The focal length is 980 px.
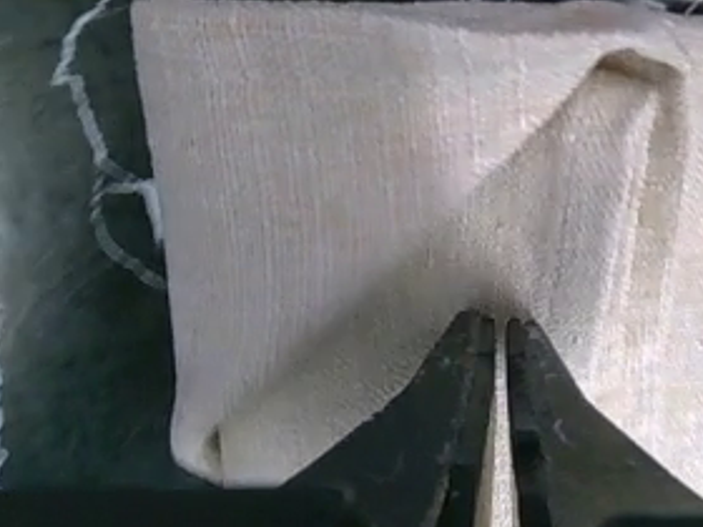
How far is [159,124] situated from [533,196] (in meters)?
0.05

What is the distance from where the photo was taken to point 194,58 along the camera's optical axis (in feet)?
0.44

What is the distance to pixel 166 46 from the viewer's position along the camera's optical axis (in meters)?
0.13

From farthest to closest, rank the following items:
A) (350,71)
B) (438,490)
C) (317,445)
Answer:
1. (317,445)
2. (350,71)
3. (438,490)

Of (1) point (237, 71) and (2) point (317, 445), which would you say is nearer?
(1) point (237, 71)

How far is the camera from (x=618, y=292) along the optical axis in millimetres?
154

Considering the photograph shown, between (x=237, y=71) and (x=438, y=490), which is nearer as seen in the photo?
(x=438, y=490)

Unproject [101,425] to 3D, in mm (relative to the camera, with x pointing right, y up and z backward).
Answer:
(-37, -24, -156)

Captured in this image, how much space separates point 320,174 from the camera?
141 mm

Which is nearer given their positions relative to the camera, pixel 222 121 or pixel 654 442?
pixel 222 121

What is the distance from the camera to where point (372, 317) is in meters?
0.15

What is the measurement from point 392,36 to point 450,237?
3.2cm

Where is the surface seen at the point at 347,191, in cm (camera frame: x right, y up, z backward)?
(0.0, 1.0, -14.2)

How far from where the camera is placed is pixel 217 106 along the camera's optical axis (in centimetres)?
13.7

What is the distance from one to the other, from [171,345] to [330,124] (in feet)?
0.14

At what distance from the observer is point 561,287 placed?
5.95 inches

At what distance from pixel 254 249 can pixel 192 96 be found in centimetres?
2.4

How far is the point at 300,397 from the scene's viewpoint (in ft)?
0.51

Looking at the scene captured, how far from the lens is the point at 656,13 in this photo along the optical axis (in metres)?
0.14

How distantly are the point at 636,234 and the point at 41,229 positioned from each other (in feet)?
0.29

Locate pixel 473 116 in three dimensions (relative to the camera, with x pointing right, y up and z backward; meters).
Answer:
(0.017, 0.021, -0.137)

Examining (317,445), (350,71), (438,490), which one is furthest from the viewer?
(317,445)

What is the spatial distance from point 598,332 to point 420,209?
37 mm
